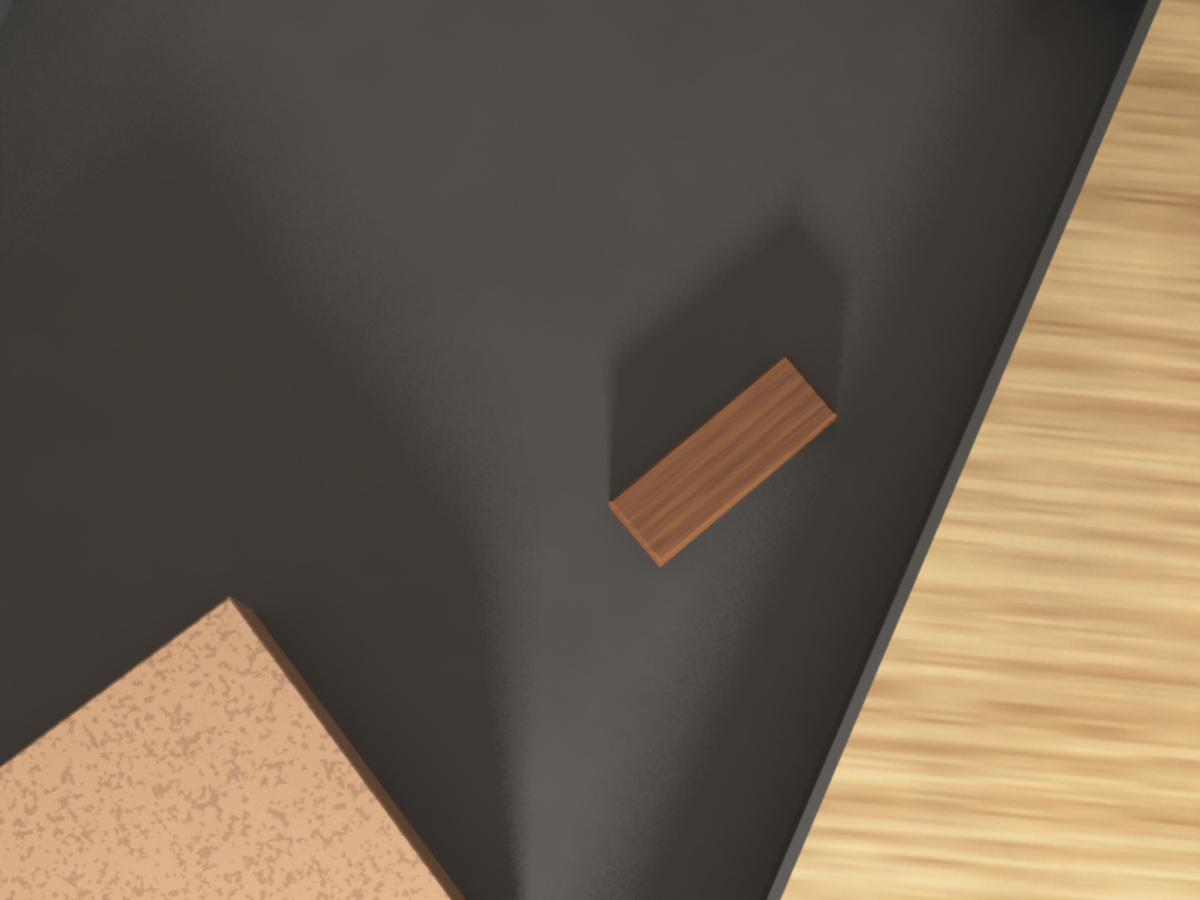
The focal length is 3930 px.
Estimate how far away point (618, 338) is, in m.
1.47
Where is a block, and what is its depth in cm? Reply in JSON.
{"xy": [722, 460], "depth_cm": 143.9}
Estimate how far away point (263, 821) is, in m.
1.37
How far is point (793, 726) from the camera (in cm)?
145.4
